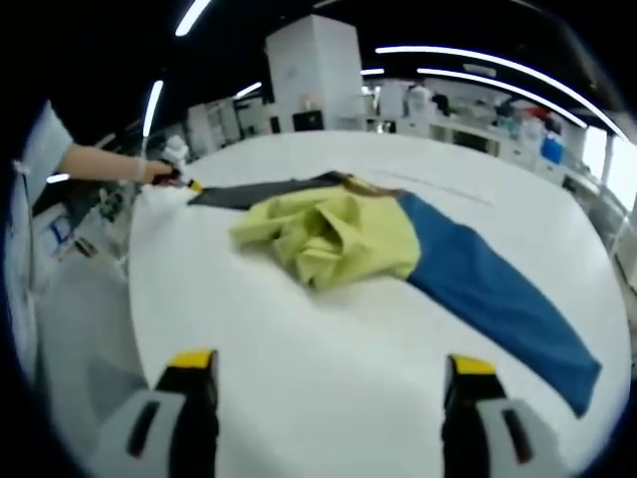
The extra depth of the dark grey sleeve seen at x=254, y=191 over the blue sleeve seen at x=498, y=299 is 0.283 m.
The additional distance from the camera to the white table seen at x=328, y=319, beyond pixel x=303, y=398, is 0.054 m.
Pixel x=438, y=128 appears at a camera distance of 1.916 m.
